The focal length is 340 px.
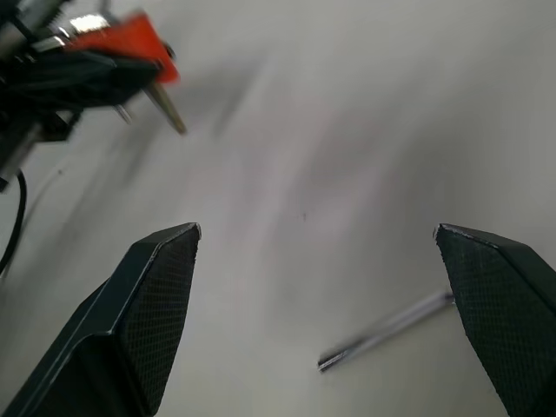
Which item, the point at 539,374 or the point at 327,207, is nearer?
the point at 539,374

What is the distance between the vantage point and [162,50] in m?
0.14

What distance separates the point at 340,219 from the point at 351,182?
0.02m

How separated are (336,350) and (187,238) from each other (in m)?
0.09

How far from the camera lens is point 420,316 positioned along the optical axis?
0.13 meters

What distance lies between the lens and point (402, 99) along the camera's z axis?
173 mm

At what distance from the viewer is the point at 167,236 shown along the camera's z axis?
0.08 metres

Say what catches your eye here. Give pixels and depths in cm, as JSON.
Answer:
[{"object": "loose hex key", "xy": [387, 330], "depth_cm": 13.6}]

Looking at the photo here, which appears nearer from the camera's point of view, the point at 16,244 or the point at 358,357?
the point at 358,357

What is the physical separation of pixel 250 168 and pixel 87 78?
9.3 cm

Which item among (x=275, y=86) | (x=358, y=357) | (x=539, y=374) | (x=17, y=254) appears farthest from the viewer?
(x=17, y=254)

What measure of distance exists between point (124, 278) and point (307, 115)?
6.07 inches

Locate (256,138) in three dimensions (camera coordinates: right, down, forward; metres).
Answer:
(-0.011, -0.042, 0.207)

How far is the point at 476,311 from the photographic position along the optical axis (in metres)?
0.08

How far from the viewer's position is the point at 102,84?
144 mm

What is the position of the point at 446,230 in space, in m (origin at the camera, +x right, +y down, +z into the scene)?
(0.048, 0.006, 0.096)

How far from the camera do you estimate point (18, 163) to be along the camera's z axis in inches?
6.18

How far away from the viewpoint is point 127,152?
0.853 ft
